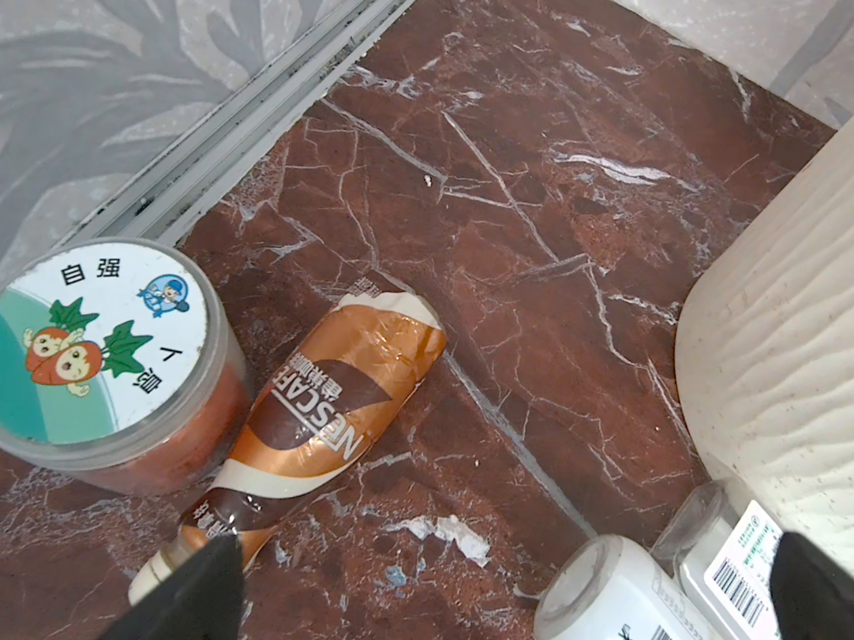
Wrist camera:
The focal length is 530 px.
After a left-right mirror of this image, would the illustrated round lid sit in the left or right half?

right

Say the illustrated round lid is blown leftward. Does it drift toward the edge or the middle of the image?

the edge

